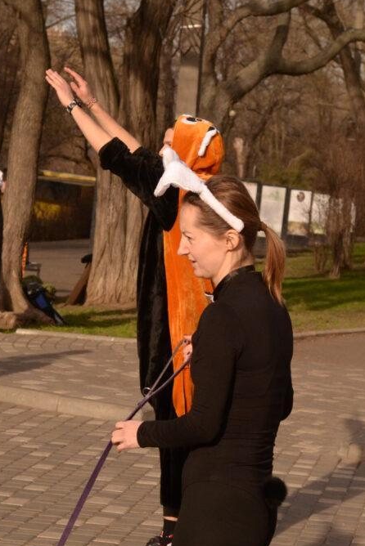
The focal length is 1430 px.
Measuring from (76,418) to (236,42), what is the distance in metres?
28.4

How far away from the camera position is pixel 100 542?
7.26 metres

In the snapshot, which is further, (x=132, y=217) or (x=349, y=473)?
(x=132, y=217)

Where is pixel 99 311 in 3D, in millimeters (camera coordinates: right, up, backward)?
(-1111, -519, -19044)

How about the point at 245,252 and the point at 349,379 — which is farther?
the point at 349,379

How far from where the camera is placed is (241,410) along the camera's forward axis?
372 centimetres

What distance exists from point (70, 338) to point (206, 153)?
31.4 feet

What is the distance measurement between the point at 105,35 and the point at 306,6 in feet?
40.0

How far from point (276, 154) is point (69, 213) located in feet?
69.8

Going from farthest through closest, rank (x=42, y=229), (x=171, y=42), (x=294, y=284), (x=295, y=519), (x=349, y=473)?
1. (x=42, y=229)
2. (x=294, y=284)
3. (x=171, y=42)
4. (x=349, y=473)
5. (x=295, y=519)

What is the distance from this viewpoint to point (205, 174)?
627cm

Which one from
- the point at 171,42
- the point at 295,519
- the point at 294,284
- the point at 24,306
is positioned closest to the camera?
the point at 295,519

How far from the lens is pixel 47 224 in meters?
45.3

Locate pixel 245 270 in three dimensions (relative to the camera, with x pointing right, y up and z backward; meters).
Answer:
(0.17, 0.01, -3.92)

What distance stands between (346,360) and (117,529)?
28.1 ft

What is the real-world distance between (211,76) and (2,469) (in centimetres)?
1560

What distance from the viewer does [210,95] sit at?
69.3 ft

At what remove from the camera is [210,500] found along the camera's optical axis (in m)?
3.71

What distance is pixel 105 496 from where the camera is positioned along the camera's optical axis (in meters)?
8.38

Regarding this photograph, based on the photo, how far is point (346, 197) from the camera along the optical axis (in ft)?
103

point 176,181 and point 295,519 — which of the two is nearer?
point 176,181

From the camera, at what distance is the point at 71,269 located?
101 ft

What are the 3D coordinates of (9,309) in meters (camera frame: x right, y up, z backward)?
(-2.10, -0.44, -17.25)
